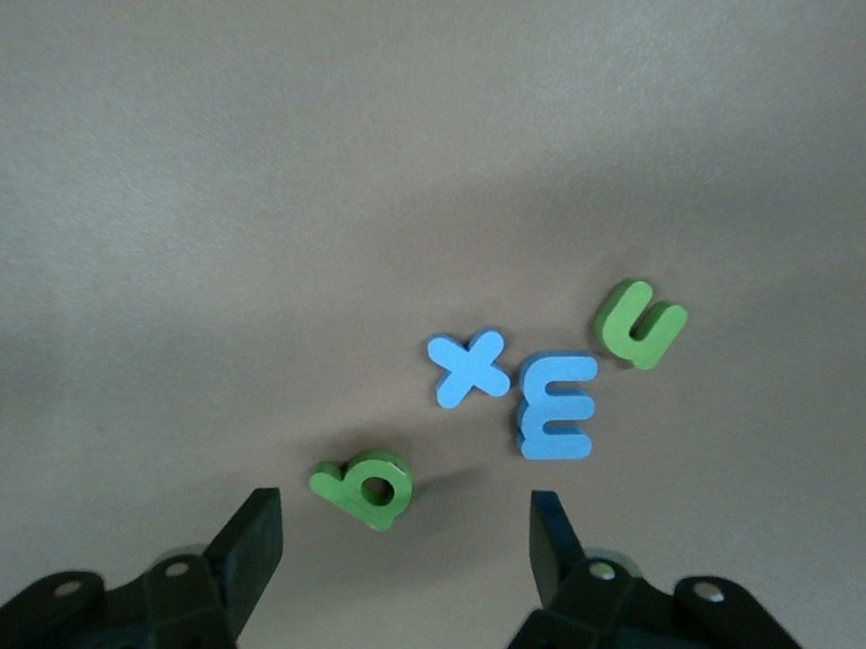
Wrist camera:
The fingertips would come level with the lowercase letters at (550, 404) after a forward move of 12 millimeters.
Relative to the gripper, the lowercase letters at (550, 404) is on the right.
